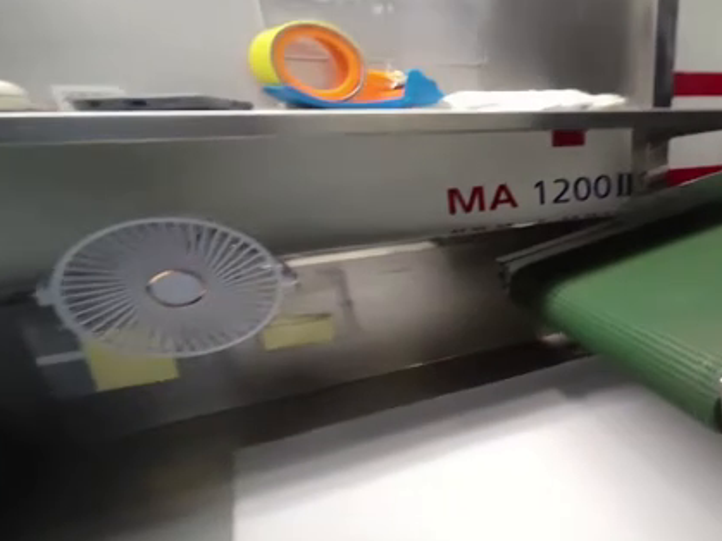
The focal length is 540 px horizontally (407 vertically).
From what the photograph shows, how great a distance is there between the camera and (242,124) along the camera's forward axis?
59.7 centimetres

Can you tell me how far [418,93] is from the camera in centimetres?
53.3

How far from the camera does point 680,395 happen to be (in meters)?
0.322

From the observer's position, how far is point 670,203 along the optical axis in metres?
0.596

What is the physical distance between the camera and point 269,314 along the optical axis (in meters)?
0.514

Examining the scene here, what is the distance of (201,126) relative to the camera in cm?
61.1

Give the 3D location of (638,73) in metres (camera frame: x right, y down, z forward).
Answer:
(0.337, -0.333, 0.616)

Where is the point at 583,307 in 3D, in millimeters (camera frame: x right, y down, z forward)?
(192, 44, 450)

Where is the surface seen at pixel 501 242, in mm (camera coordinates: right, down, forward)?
(203, -55, 794)

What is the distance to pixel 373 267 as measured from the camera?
2.152 feet

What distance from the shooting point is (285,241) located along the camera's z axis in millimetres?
734

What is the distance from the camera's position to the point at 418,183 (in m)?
0.723
